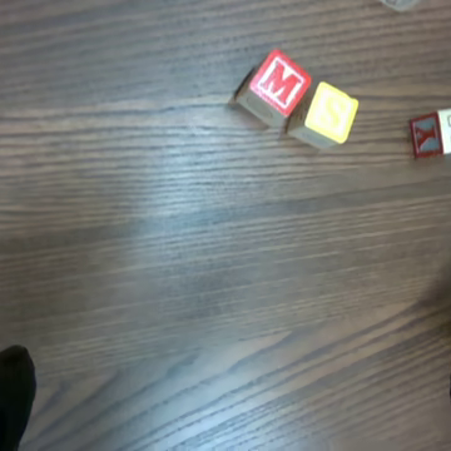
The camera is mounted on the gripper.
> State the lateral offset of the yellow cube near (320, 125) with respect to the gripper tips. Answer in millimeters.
right 50 millimeters
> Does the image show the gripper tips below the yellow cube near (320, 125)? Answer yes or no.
yes
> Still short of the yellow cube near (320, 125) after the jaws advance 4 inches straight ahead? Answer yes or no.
yes
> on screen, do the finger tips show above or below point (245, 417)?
above
